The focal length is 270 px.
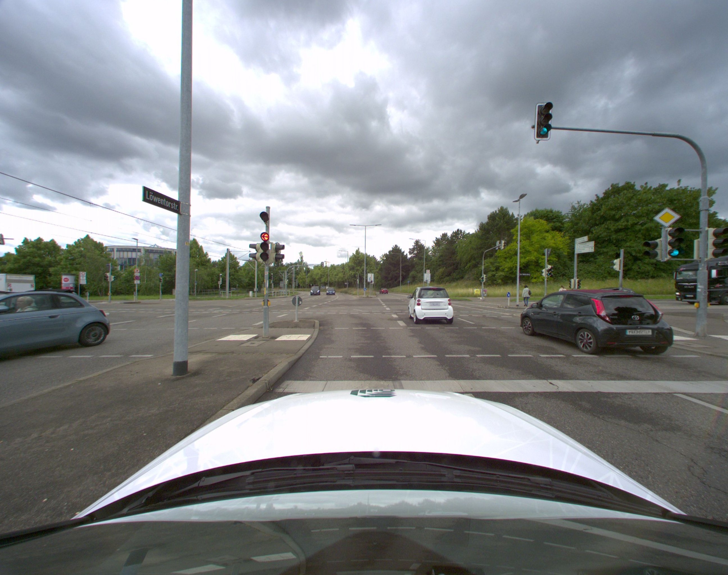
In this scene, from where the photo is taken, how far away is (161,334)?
30.1ft

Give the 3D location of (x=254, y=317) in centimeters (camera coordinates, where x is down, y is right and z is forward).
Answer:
(161, -593, 1411)

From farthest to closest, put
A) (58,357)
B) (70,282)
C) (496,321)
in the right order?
1. (70,282)
2. (496,321)
3. (58,357)

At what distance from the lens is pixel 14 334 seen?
19.4ft

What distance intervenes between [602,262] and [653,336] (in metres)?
48.5

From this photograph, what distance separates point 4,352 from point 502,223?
56.8m

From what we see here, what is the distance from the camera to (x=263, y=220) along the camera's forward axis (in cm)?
783

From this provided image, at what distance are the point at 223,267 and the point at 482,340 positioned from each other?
73.6 m

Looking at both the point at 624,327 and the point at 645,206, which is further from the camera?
the point at 645,206

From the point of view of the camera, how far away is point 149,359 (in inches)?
215

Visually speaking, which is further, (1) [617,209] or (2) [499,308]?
(1) [617,209]

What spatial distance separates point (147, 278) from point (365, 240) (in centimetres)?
3712

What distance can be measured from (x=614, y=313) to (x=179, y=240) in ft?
27.7

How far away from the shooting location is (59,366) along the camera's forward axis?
5.46 m

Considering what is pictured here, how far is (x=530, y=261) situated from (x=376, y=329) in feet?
156

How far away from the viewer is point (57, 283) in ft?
167

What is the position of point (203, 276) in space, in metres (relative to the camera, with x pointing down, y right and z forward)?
(-1.77, -31.71, 52.06)

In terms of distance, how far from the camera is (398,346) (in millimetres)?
7037

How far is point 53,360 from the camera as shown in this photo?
5.91 m

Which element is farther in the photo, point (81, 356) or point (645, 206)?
point (645, 206)

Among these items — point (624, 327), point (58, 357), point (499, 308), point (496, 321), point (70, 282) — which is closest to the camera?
point (624, 327)

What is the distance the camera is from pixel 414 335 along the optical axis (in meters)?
8.53

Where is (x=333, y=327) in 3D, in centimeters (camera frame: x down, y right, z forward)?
(157, -137, 1049)
